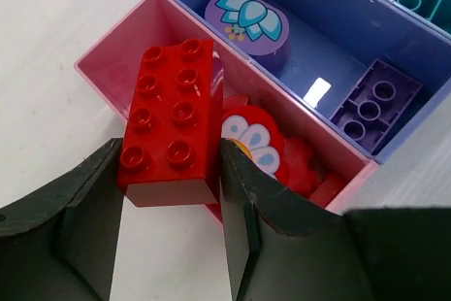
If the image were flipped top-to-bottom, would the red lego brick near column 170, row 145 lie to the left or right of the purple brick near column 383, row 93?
Left.
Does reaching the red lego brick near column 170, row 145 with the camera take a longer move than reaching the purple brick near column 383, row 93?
No.
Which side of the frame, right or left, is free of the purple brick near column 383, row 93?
Left.
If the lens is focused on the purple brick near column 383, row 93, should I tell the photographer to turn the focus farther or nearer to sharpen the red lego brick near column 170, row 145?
Nearer.
